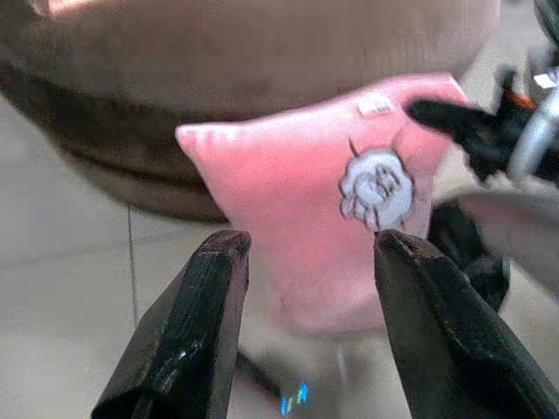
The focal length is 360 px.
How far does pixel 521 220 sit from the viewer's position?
0.341m

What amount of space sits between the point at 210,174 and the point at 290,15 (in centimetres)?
18.8

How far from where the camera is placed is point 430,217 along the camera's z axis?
16.42 inches

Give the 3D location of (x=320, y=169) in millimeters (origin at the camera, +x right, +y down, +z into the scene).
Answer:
(38, -40, 361)

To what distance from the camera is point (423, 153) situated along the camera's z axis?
0.370 metres

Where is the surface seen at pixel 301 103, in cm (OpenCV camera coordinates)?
(2.0, -11.4, 38.1)

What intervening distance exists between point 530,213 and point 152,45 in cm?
39.7

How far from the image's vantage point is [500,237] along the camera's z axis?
1.195 feet

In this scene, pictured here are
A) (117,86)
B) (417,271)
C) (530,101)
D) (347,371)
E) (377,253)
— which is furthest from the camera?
(347,371)

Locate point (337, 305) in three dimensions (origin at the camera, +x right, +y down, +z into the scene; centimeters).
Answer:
(6.7, 11.8, 43.8)

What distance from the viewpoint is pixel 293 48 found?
36.8cm

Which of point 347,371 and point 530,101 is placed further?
point 347,371

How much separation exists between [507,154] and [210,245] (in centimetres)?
29.6

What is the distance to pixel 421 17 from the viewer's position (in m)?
0.415

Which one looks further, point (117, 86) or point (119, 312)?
point (119, 312)

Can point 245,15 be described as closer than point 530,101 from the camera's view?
No

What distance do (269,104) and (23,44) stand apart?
251 millimetres

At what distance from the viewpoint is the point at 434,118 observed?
0.346 metres

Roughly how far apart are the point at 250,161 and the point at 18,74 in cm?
26.5

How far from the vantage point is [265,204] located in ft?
1.210

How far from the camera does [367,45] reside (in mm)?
386

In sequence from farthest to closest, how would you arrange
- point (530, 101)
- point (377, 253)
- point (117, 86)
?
point (117, 86), point (530, 101), point (377, 253)

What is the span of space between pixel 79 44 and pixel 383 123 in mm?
310
